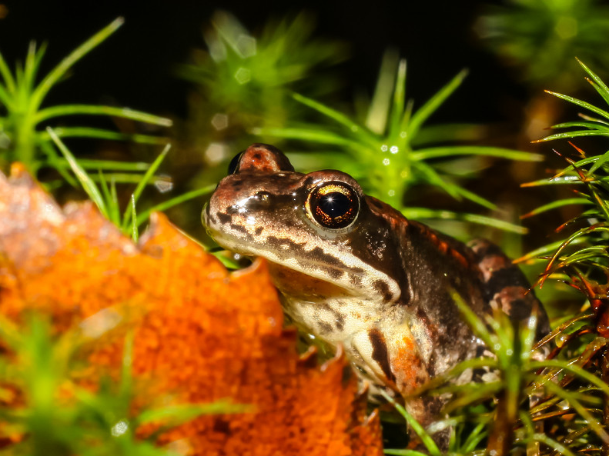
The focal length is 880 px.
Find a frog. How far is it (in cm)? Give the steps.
Pixel: (369, 277)
Opposite edges: (220, 181), (495, 377)
Size in pixels = √((495 − 220)² + (377 − 181)²) = 338 px
Actual size ≈ 3.3 cm
Distance from the camera = focal length × actual size / size in pixels = 880 × 3.3 / 338 = 8.6 cm
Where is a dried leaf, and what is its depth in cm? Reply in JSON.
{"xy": [179, 354], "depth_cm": 5.9}
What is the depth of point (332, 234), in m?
0.081
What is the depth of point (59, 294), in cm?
5.9
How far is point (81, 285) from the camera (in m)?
0.059
